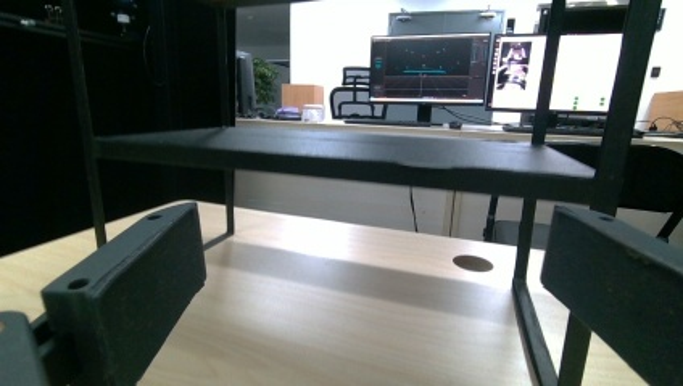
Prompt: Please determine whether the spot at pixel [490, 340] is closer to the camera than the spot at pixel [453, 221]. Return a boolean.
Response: True

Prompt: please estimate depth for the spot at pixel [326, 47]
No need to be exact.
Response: 4.1 m.

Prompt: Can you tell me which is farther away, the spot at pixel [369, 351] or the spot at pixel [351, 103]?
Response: The spot at pixel [351, 103].

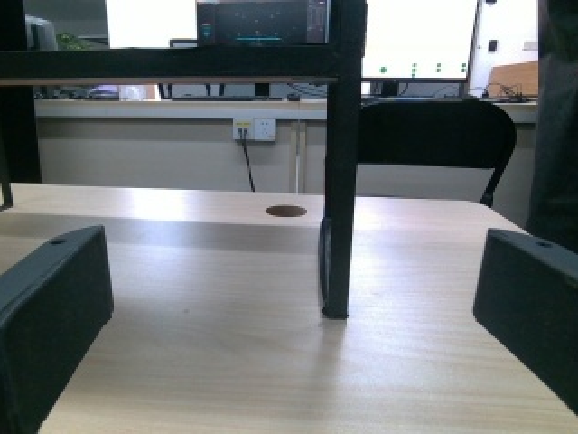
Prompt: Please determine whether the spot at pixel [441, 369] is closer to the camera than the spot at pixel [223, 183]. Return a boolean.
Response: True

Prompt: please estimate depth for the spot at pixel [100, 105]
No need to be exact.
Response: 1.6 m.

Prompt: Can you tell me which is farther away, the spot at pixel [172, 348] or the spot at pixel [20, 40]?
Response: The spot at pixel [20, 40].

